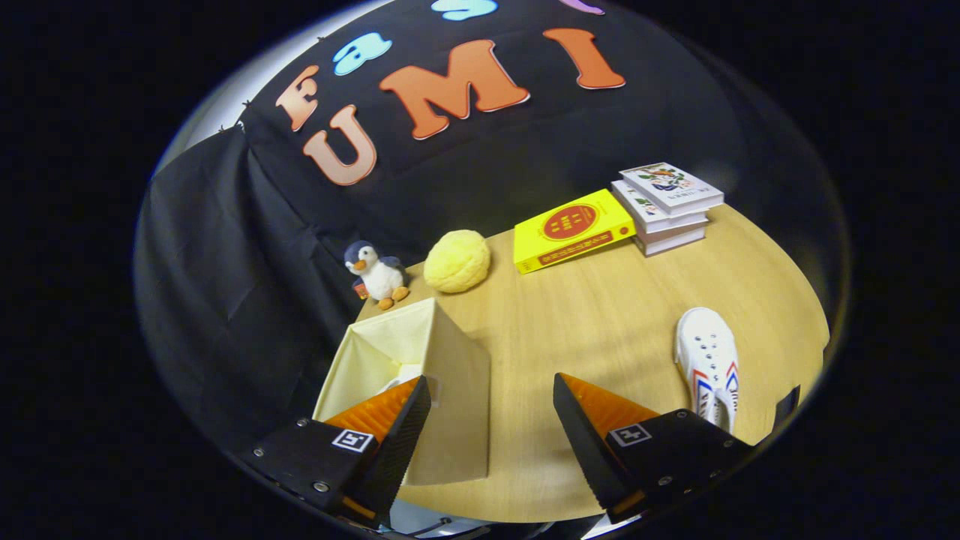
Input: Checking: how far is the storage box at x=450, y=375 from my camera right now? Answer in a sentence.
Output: From the viewpoint of this photo, the storage box at x=450, y=375 is 26.0 cm away.
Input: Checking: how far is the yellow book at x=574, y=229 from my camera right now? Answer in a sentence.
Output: From the viewpoint of this photo, the yellow book at x=574, y=229 is 47.6 cm away.
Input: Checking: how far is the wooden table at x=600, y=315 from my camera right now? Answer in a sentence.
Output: From the viewpoint of this photo, the wooden table at x=600, y=315 is 36.1 cm away.
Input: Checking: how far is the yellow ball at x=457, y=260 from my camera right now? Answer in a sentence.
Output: From the viewpoint of this photo, the yellow ball at x=457, y=260 is 51.4 cm away.
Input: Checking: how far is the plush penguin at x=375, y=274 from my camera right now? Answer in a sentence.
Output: From the viewpoint of this photo, the plush penguin at x=375, y=274 is 63.1 cm away.
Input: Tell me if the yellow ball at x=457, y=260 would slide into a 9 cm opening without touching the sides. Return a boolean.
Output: False
